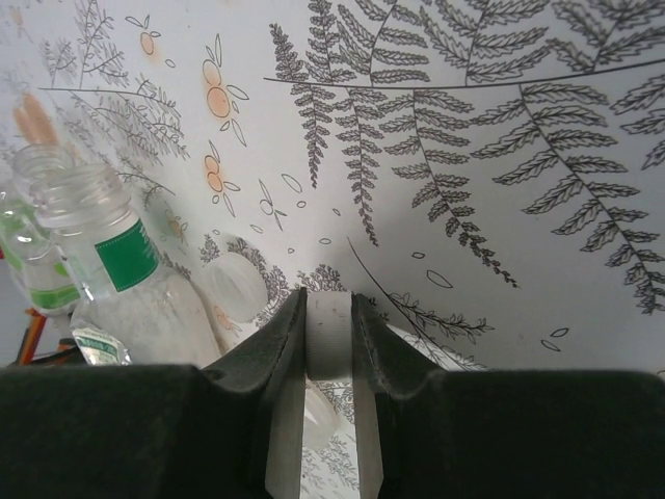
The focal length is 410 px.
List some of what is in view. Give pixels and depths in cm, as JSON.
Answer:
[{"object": "cap", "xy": [330, 344], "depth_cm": 13.3}, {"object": "labelled bottle", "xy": [105, 239], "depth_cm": 18.8}]

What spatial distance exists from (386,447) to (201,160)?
0.147 meters

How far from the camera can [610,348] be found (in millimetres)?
97

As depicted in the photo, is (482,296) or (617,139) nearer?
(617,139)

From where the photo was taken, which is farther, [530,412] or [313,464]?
[313,464]

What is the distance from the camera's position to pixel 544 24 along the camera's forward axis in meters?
0.076

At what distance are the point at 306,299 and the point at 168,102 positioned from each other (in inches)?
4.06

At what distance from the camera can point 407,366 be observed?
8.0cm

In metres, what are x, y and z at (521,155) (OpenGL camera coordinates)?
(0.041, 0.020, -0.090)

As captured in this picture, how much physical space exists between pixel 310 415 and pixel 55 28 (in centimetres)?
23.4

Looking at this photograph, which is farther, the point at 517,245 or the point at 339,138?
the point at 339,138

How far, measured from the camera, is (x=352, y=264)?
0.142m

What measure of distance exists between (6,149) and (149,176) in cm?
26.9

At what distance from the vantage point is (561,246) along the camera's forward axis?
93 mm

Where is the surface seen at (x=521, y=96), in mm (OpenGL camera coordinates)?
(39, 32, -84)

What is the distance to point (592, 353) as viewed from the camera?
100mm

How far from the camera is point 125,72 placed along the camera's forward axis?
18.0 centimetres

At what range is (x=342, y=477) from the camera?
0.234m
